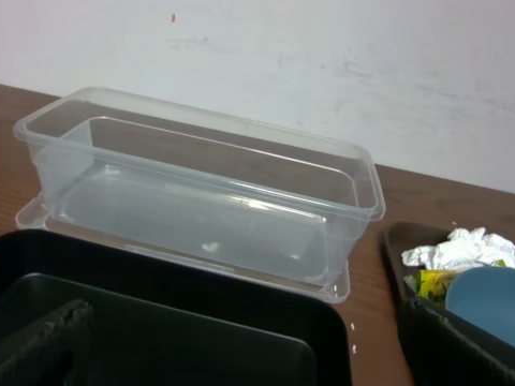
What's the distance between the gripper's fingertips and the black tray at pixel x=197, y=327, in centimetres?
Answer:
I'd put it at 19.9 cm.
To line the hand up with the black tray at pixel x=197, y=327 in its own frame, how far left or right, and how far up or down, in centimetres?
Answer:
Shift 3.7 cm left and 14.5 cm down.
